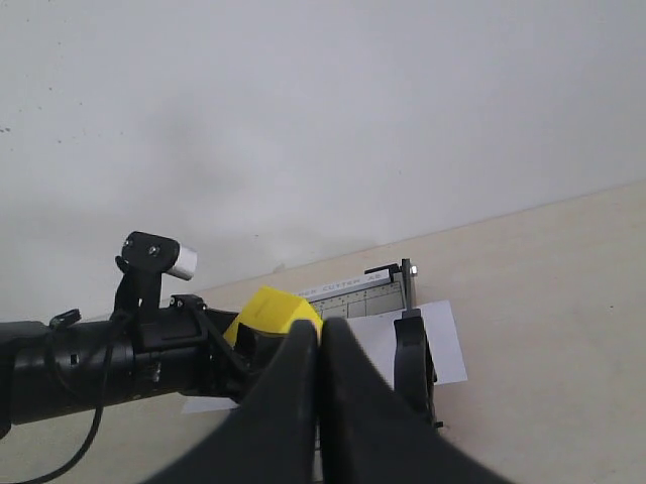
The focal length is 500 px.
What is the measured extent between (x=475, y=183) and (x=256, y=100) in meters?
0.308

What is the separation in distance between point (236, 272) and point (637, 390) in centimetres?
53.6

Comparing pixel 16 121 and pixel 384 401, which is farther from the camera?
pixel 16 121

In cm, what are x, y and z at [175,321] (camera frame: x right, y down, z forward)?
(-10.2, 7.0, 34.9)

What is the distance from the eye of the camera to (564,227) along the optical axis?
612mm

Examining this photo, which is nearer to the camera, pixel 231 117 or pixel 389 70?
pixel 389 70

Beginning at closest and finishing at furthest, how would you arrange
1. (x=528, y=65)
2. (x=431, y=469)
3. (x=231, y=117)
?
(x=431, y=469), (x=528, y=65), (x=231, y=117)

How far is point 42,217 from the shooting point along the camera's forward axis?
745mm

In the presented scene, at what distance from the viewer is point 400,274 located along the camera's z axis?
0.569 m

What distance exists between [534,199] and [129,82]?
0.551 m

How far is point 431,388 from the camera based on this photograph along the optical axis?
0.309m

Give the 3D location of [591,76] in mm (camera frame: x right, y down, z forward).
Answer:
(318, -170, 591)

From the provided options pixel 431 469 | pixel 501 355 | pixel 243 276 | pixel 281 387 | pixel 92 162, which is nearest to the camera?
pixel 431 469

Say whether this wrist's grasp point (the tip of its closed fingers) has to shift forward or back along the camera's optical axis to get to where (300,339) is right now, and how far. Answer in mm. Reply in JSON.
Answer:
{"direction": "back", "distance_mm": 17}

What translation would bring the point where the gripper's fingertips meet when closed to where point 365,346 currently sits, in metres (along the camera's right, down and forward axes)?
(0.043, 0.089, 0.360)

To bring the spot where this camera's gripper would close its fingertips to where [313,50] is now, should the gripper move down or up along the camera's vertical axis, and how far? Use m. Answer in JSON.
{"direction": "up", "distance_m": 0.237}

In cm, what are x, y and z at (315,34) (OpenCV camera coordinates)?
(-0.7, -22.1, 59.2)

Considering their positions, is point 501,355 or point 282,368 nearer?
point 282,368

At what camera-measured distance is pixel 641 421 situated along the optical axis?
36.5 cm

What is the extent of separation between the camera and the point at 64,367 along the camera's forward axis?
29.8 centimetres

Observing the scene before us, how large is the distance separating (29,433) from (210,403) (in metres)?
0.288

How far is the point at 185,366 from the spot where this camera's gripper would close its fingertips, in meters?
0.246

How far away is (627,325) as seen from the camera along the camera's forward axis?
0.448 meters

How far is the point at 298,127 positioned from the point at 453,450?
0.603 meters

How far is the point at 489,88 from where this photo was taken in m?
0.606

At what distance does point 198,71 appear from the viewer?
24.59 inches

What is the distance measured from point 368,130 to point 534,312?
0.294 metres
